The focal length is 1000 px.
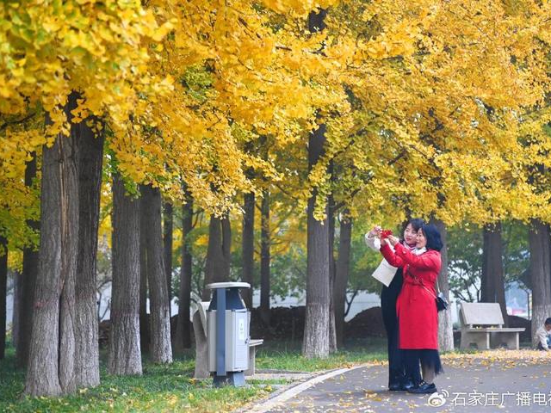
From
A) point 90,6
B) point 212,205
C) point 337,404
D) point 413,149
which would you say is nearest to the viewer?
point 90,6

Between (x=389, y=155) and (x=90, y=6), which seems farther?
(x=389, y=155)

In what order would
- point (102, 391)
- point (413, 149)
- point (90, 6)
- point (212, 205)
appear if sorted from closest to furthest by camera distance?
point (90, 6)
point (102, 391)
point (212, 205)
point (413, 149)

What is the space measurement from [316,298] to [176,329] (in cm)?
782

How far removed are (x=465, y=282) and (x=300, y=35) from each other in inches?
1212

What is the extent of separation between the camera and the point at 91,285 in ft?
44.6

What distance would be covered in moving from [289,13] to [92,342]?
199 inches

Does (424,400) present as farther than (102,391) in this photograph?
No

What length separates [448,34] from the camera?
1915 cm

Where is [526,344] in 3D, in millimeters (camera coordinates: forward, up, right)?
(27915, -3859, 7009)

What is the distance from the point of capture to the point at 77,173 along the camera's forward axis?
11.7 metres

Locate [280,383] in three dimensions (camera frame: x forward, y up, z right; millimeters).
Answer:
(12601, -2226, 60)

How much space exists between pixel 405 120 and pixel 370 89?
3.55ft

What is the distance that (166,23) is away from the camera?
7.44 metres

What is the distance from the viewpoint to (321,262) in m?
19.8

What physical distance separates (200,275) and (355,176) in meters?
24.6

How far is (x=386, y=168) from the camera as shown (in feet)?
63.9

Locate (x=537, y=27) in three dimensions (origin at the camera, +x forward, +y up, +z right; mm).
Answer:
(19477, 3498, 5109)

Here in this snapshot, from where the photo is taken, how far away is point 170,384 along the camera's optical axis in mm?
13128

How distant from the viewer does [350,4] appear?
21.4 m

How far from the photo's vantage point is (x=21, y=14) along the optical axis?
705 centimetres

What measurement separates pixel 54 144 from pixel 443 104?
9.37 meters

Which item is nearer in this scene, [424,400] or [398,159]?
[424,400]
